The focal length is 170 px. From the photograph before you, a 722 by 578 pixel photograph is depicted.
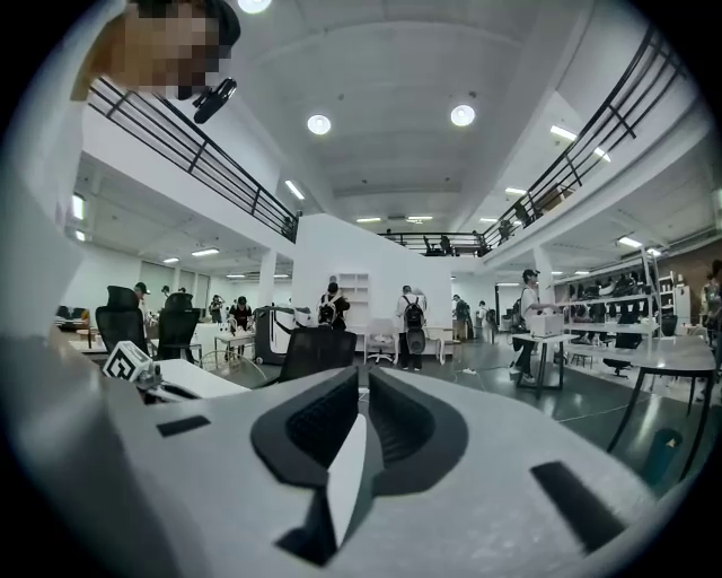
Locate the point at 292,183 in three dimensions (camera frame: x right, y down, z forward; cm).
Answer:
(-282.2, -410.4, 602.7)

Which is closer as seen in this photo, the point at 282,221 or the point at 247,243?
the point at 247,243

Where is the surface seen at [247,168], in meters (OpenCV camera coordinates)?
(-2.745, -2.771, 3.139)

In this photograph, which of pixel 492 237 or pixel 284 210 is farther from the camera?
pixel 492 237

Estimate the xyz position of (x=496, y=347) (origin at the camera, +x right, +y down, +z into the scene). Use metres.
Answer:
(4.042, 1.889, 4.123)

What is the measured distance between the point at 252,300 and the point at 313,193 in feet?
18.711

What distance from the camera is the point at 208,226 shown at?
8.446 feet

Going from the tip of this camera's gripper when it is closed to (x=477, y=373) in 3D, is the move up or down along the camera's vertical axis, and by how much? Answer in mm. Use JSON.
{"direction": "down", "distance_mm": 1520}

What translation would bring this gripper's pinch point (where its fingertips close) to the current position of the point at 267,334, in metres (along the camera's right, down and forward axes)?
(-1.790, 0.912, 2.816)

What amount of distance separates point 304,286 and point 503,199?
334.64 inches

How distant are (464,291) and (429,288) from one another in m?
2.885

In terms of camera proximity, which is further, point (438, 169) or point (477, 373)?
point (438, 169)

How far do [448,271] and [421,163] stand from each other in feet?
13.981

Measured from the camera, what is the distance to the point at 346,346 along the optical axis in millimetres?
1017

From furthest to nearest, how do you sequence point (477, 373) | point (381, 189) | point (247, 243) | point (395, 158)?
point (381, 189) → point (395, 158) → point (247, 243) → point (477, 373)

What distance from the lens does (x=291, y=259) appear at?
449.3 centimetres

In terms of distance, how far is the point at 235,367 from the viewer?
98.39 inches

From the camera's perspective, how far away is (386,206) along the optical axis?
792.7 centimetres

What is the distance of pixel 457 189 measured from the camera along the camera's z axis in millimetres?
6169

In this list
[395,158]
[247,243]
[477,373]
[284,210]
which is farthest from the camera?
[395,158]

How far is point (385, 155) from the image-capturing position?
196.83 inches

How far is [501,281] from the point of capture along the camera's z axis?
5765mm

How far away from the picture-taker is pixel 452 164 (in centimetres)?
493.0

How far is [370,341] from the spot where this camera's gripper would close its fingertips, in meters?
3.613

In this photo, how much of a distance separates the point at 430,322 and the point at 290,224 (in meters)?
4.770

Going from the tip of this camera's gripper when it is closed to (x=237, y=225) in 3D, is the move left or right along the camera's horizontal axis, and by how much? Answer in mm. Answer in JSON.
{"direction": "left", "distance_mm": 2505}

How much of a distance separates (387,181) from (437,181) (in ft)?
6.685
